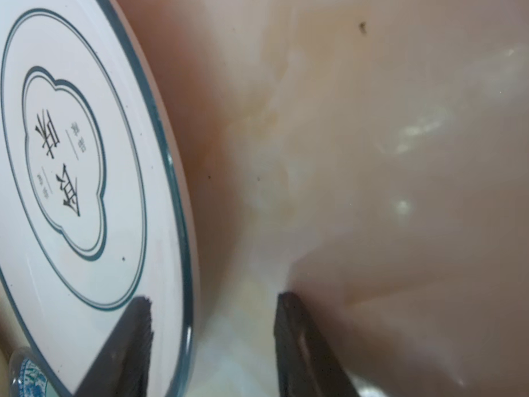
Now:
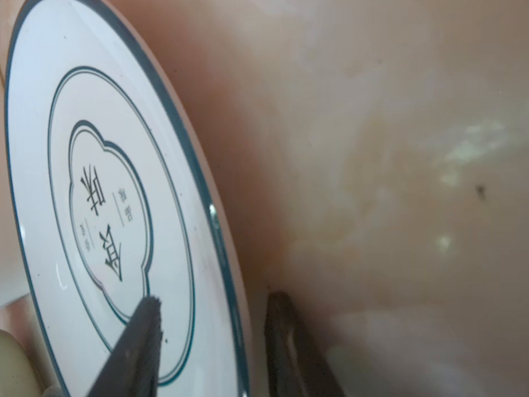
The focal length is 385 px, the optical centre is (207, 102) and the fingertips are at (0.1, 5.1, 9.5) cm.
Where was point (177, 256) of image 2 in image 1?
[127, 171]
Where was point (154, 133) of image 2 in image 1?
[100, 56]
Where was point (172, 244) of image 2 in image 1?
[122, 161]
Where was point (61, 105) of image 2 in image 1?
[12, 55]
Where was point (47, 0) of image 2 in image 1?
out of view
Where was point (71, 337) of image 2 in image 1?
[34, 289]
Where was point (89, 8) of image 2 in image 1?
out of view
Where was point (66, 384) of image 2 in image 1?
[34, 341]
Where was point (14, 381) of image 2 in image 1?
out of view
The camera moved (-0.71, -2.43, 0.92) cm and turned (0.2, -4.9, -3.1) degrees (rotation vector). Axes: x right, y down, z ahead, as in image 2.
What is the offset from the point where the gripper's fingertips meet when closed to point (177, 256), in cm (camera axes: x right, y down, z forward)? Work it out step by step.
In image 1: (127, 171)
Lens distortion: small
Without the rotation = (127, 171) rotated by (-0.2, 4.9, 3.1) degrees = (157, 168)
Disparity in y = 168 − 256 = -88 px
Pixels from centre = 168 − 102 = 66 px
Depth = (focal length × move down − pixels from centre × move ahead) ÷ disparity = (385 × (-2.43) − 66 × 0.92) ÷ (-88) = (-935.55 − 60.72) ÷ (-88) = -996.27 ÷ (-88) = 11.3 cm
Right of the camera ≈ -0.9 cm
Down from the camera ≈ 4.2 cm
From the fingertips = (right, down, depth) − fingertips = (-0.9, 4.2, 11.3) − (0.1, 5.1, 9.5) = (-1.0, -0.9, 1.8) cm
Would the fingertips close on that exact spot? no
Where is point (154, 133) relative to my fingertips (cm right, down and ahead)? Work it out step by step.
In image 1: (100, 56)
Lens distortion: small
Without the rotation = (100, 56) rotated by (-0.2, 4.9, 3.1) degrees = (137, 54)
Disparity in y = 54 − 133 = -79 px
Pixels from centre = 54 − 102 = -48 px
Depth = (focal length × move down − pixels from centre × move ahead) ÷ disparity = (385 × (-2.43) − (-48) × 0.92) ÷ (-79) = (-935.55 − (-44.16)) ÷ (-79) = -891.39 ÷ (-79) = 11.3 cm
Right of the camera = (x − centre x) × depth ÷ focal length = (154 − 207) × 11.3 ÷ 385 = -1.6 cm
Down from the camera = (y − centre y) × depth ÷ focal length = (133 − 102) × 11.3 ÷ 385 = 0.9 cm
From the fingertips = (right, down, depth) − fingertips = (-1.6, 0.9, 11.3) − (0.1, 5.1, 9.5) = (-1.7, -4.2, 1.8) cm
Would the fingertips close on that exact spot? no
